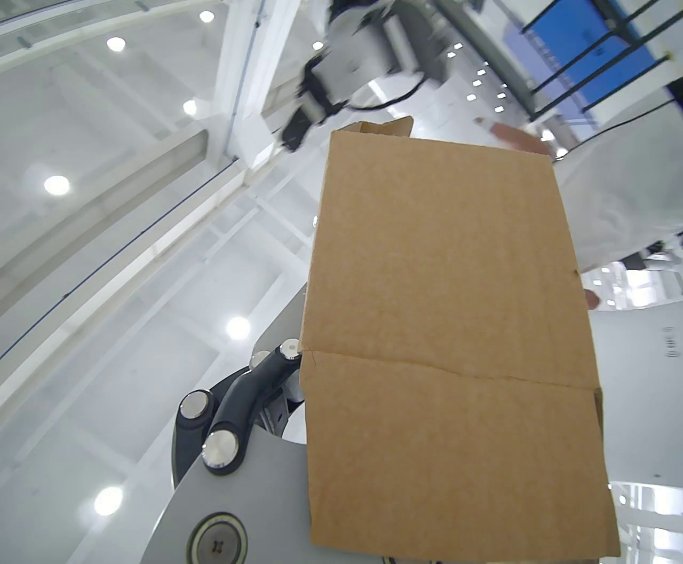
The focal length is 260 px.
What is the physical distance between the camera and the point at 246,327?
3.896 meters

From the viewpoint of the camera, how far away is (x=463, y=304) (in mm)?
62

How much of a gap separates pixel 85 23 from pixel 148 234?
3.038 m

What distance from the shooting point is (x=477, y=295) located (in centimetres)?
6.3

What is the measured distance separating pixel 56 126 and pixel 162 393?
12.201 feet

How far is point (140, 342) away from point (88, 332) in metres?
0.592

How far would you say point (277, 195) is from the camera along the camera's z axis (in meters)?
4.401

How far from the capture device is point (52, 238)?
9.342ft

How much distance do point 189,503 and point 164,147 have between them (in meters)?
4.440

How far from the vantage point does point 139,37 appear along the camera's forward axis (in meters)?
3.597

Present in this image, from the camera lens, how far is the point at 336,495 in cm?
4.6

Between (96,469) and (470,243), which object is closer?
(470,243)

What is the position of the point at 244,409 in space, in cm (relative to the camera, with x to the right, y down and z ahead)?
(-2.1, 3.6, 6.9)

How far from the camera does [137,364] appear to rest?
11.097 feet

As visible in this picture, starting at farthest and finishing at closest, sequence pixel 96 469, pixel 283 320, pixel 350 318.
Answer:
pixel 96 469
pixel 283 320
pixel 350 318

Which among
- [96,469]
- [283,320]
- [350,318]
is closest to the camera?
[350,318]

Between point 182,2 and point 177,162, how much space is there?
2674 mm

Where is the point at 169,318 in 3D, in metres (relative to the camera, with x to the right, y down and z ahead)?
(-2.168, 0.583, 3.620)

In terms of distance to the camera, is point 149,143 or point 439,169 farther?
point 149,143

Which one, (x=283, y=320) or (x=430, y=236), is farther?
(x=283, y=320)

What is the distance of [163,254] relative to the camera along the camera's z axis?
3644mm

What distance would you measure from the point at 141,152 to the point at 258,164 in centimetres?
153.9

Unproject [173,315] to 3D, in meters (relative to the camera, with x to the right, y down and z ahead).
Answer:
(-2.133, 0.548, 3.637)
